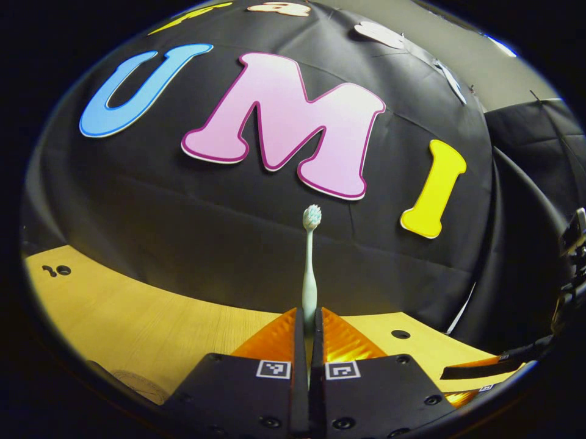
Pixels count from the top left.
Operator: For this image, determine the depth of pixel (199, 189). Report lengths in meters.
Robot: 0.309m
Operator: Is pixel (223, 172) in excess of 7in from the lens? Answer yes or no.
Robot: yes
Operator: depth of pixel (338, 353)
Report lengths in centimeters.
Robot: 6.8cm
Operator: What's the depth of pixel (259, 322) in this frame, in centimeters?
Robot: 33.6cm
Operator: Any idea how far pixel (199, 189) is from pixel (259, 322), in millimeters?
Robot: 307mm
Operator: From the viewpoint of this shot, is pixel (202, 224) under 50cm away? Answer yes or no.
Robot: yes
